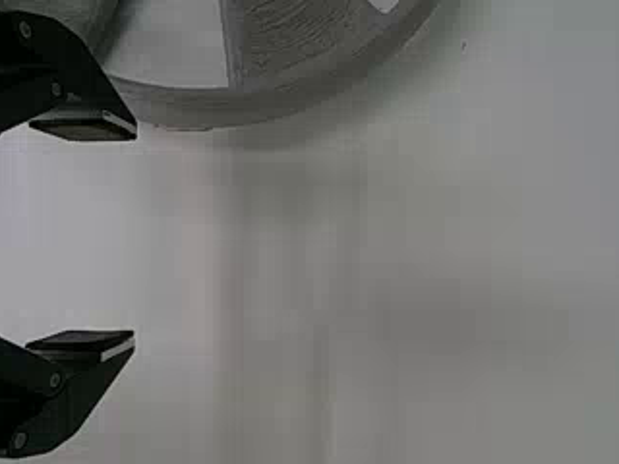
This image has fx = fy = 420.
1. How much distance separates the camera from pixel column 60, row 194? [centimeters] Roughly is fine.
24 centimeters
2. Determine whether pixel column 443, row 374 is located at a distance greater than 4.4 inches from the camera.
yes
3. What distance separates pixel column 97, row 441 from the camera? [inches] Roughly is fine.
10 inches
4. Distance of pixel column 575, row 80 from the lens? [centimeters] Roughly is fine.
25 centimeters
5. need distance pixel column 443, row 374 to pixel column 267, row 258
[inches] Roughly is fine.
5 inches
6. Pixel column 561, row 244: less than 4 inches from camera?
no
